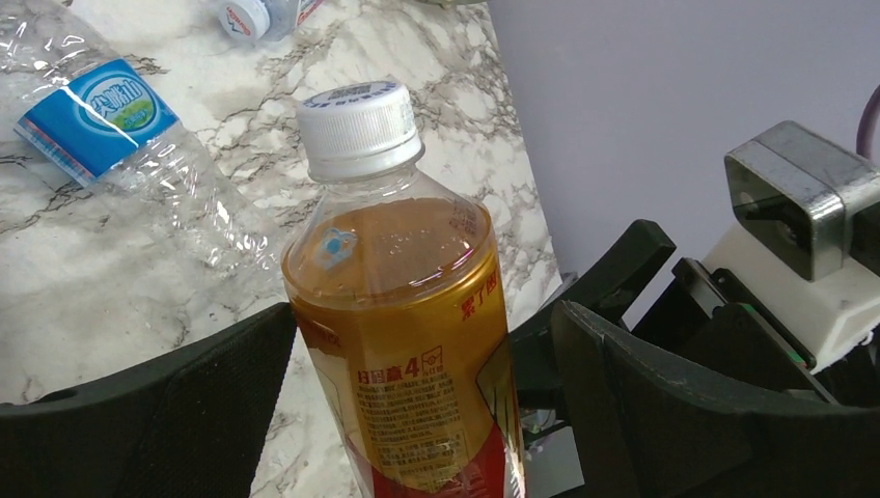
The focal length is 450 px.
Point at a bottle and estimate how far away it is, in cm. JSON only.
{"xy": [389, 265], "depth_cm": 11.6}
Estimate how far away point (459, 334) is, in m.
0.121
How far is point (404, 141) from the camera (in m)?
0.120
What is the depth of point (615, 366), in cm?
9.8
